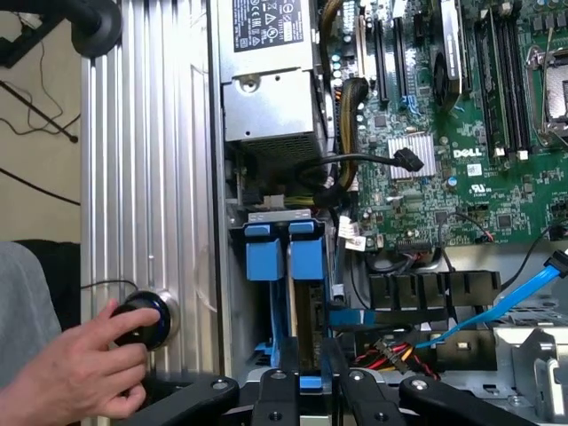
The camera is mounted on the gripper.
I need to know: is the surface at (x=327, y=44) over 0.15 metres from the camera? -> Yes.
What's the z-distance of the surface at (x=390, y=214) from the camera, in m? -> Approx. 0.366 metres.
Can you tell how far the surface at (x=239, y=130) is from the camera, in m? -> Approx. 0.247 metres.
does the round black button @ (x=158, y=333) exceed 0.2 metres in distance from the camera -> Yes.
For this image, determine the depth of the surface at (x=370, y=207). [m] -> Approx. 0.367 metres.
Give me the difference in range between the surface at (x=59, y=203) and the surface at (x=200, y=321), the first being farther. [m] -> Approx. 1.003 metres.
